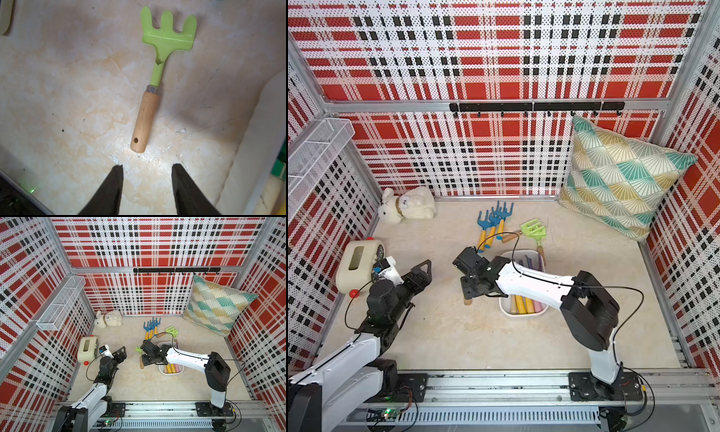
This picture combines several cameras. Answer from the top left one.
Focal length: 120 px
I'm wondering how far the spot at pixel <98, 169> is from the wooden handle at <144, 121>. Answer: around 0.123 m
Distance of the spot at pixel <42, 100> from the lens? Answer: around 0.237 m
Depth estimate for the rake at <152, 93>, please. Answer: around 0.163 m
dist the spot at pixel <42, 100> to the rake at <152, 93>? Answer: around 0.220 m
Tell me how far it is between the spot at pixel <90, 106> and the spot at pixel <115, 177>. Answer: around 0.156 m
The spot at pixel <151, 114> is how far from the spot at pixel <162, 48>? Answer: around 0.088 m
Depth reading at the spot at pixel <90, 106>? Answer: around 0.210 m
